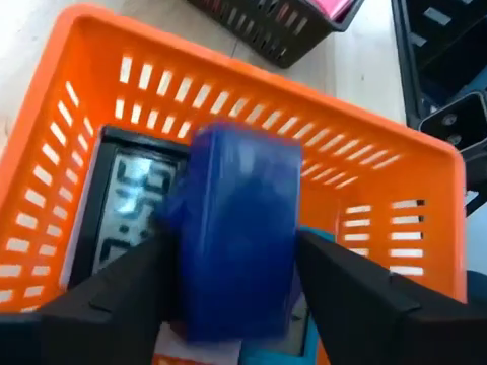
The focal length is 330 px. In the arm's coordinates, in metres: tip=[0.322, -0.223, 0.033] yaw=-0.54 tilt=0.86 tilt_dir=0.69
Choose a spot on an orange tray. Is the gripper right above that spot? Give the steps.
Orange tray: pixel (132, 75)
Where the gripper would land: (236, 243)
Offset right in the picture ≈ -0.040 m
Offset up in the picture ≈ 0.061 m
Picture right, in the arm's axes = (cos(yaw), sin(yaw)) = (cos(-0.54), sin(-0.54)) = (0.858, -0.514)
Picture up, in the arm's axes = (-sin(yaw), cos(yaw)) = (0.514, 0.858)
Move = offset right · picture right + offset up · picture up = -0.040 · (0.858, -0.514) + 0.061 · (0.514, 0.858) = (-0.003, 0.073) m
Target = tip + move = (0.322, -0.223) + (-0.003, 0.073) = (0.319, -0.150) m
Length of the move = √((-0.003)² + 0.073²) = 0.073 m
Lined up (within 0.02 m)? 0.073 ≥ 0.02, so no
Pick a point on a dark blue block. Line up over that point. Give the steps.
Dark blue block: pixel (239, 238)
Where the gripper would land: (236, 243)
Offset right in the picture ≈ -0.007 m
Offset up in the picture ≈ -0.004 m
Picture right, in the arm's axes = (cos(yaw), sin(yaw)) = (cos(-0.54), sin(-0.54)) = (0.858, -0.514)
Picture up, in the arm's axes = (-sin(yaw), cos(yaw)) = (0.514, 0.858)
Move = offset right · picture right + offset up · picture up = -0.007 · (0.858, -0.514) + (-0.004) · (0.514, 0.858) = (-0.008, 0.000) m
Target = tip + move = (0.322, -0.223) + (-0.008, 0.000) = (0.314, -0.223) m
Length of the move = √((-0.008)² + 0.000²) = 0.008 m
Lined up before moving (within 0.02 m)? 0.008 < 0.02, so yes
